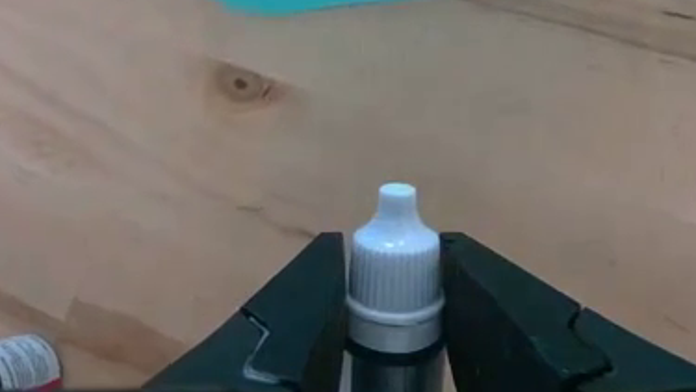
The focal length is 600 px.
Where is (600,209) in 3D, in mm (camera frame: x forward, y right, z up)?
(133, 56, -3)

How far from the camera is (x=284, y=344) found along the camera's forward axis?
67 mm

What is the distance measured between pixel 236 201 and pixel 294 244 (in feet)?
0.056

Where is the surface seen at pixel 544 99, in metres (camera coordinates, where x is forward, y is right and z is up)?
(0.137, 0.045, 0.022)

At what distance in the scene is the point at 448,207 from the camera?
0.451 ft

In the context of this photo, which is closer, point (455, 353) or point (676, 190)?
point (455, 353)

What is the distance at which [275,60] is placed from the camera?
14.5 cm

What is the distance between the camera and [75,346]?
0.476 feet

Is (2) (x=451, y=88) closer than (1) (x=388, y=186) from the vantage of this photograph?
No

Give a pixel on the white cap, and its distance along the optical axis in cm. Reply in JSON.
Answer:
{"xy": [392, 249], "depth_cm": 9.6}

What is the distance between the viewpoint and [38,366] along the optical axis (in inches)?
5.34

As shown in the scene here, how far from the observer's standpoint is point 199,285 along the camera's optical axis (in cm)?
14.3

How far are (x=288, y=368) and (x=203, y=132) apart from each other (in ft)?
0.309

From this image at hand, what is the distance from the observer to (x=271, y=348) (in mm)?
66

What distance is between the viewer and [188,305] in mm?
143

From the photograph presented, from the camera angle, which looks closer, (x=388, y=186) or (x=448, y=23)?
(x=388, y=186)

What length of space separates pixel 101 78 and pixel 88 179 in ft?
0.083
